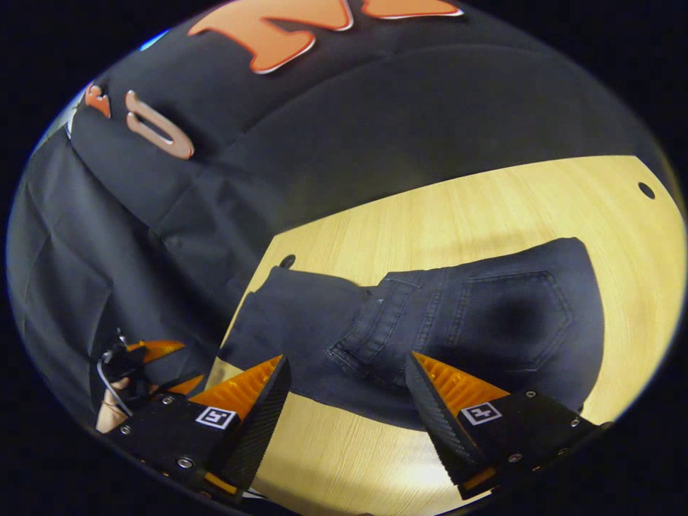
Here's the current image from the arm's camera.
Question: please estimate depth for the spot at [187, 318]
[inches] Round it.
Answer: The depth is 30 in.

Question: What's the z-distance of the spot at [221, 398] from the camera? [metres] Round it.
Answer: Around 0.08 m.

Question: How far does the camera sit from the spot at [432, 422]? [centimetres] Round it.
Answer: Its depth is about 8 cm.

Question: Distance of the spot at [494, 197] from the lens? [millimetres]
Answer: The depth is 333 mm.

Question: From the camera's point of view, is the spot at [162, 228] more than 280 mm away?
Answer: Yes

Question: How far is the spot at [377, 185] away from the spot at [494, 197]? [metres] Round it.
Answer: ~0.23 m

